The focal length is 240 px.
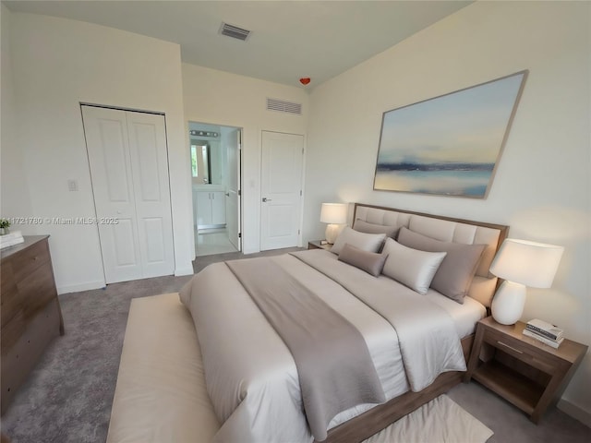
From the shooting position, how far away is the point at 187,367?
51.9 inches

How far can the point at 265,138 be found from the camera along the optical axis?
3.85 m

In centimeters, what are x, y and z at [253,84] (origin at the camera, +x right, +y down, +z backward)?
(-64, -208, -360)

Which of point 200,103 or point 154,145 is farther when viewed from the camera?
point 200,103

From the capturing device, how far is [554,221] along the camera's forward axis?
1.55 meters

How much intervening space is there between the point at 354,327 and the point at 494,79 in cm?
211

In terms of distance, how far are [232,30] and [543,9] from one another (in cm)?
249

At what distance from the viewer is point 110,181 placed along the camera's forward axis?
8.85 ft

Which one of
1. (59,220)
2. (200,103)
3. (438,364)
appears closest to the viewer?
(438,364)

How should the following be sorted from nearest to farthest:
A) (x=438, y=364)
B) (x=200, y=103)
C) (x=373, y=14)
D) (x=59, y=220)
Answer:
(x=438, y=364) < (x=373, y=14) < (x=59, y=220) < (x=200, y=103)

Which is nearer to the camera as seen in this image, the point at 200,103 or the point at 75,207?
the point at 75,207

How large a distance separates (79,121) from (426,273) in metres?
3.59

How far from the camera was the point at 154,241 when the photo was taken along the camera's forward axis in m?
3.04

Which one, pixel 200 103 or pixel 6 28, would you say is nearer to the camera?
pixel 6 28

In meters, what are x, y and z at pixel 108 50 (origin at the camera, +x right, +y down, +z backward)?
(-1.94, -1.77, -2.46)

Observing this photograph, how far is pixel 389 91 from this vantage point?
2645mm

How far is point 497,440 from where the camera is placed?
1.32 m

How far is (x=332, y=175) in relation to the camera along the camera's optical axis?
3.58 m

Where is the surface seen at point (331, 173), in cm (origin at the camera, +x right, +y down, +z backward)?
(54, -74, -362)

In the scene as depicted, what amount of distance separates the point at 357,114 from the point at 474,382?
9.59 ft

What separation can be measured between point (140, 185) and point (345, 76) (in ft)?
9.80

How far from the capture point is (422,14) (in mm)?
2068

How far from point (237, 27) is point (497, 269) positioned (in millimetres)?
3039
